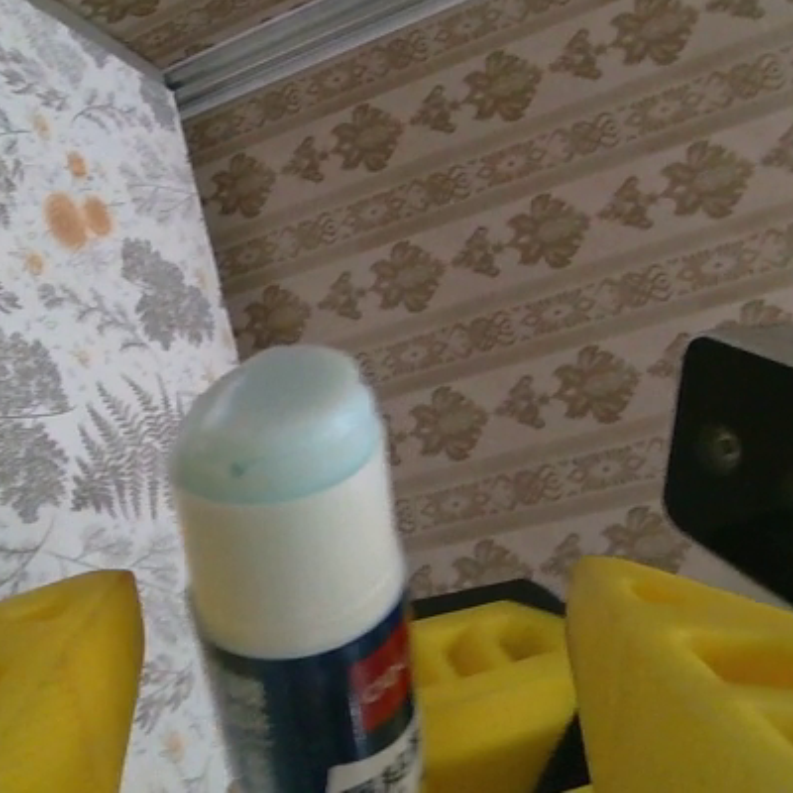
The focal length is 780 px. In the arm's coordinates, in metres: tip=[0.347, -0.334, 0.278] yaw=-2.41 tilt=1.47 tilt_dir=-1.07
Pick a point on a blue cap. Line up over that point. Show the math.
Blue cap: at (284, 427)
Where the gripper would land: left of the image
Gap right in the image ~ -0.030 m (measured in the arm's xy plane; from this camera angle, the point appears right of the landing spot)
Gap up in the image ~ 0.000 m
Image right, in the arm's axes = (cos(yaw), sin(yaw)) = (cos(-2.41), sin(-2.41)) = (-0.744, -0.668)
Image up, in the arm's axes = (-sin(yaw), cos(yaw)) = (0.668, -0.744)
Move = gap right * image right + gap up * image up = -0.030 * (-0.744, -0.668) + 0.000 * (0.668, -0.744) = (0.022, 0.020) m
Target = tip + move = (0.347, -0.334) + (0.022, 0.020) = (0.369, -0.314) m
Length of the move = sqrt(0.022**2 + 0.020**2) = 0.030 m
Lined up already (within 0.02 m)? 0.030 >= 0.02, so no
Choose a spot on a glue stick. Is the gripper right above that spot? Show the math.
Glue stick: at (280, 466)
Where the gripper would land: left of the image
Gap right in the image ~ -0.028 m (measured in the arm's xy plane; from this camera angle, the point appears right of the landing spot)
Gap up in the image ~ -0.003 m
Image right, in the arm's axes = (cos(yaw), sin(yaw)) = (cos(-2.41), sin(-2.41)) = (-0.744, -0.668)
Image up, in the arm's axes = (-sin(yaw), cos(yaw)) = (0.668, -0.744)
Move = gap right * image right + gap up * image up = -0.028 * (-0.744, -0.668) + (-0.003) * (0.668, -0.744) = (0.019, 0.021) m
Target = tip + move = (0.347, -0.334) + (0.019, 0.021) = (0.366, -0.313) m
Length of the move = sqrt(0.019**2 + 0.021**2) = 0.028 m
Lined up (within 0.02 m)? 0.028 >= 0.02, so no
